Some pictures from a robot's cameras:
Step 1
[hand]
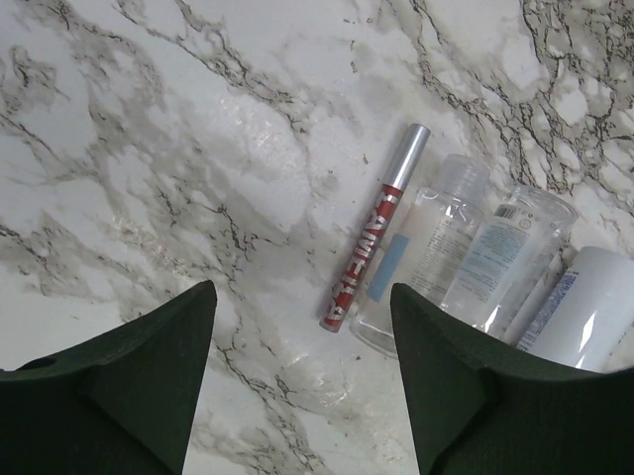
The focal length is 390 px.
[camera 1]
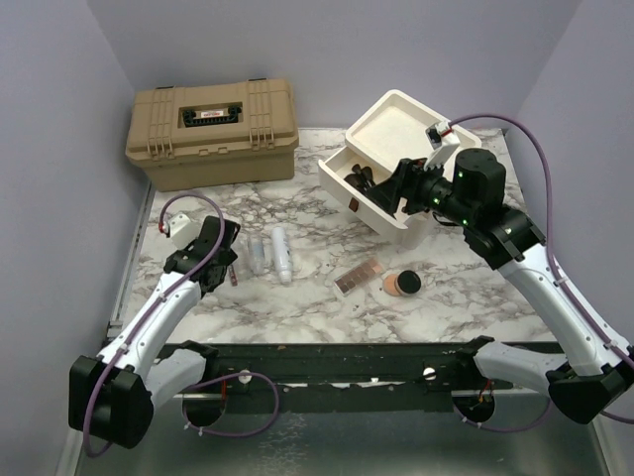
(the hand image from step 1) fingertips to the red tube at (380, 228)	4 inches
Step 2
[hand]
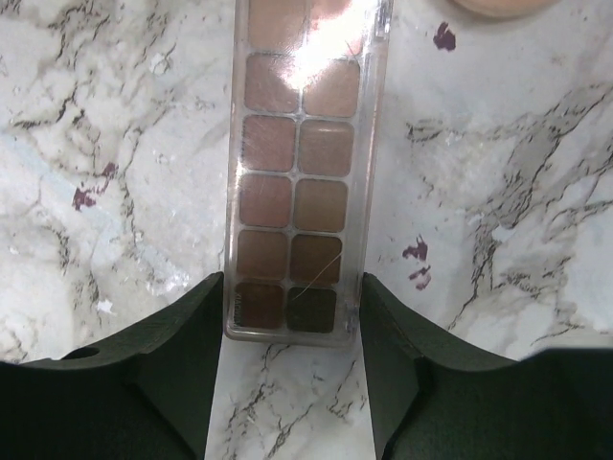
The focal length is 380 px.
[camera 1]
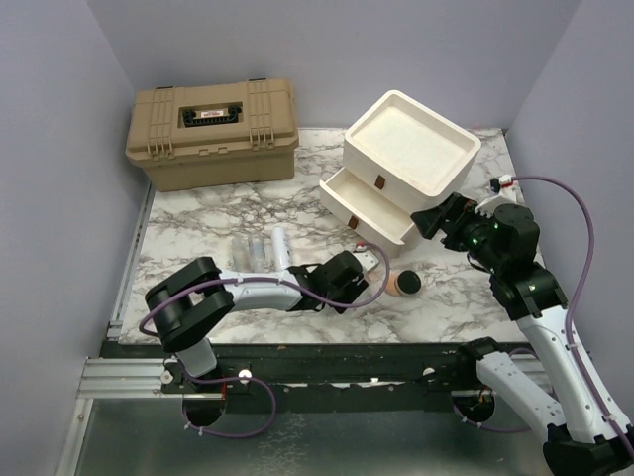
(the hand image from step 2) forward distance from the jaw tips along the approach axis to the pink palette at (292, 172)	1 inch
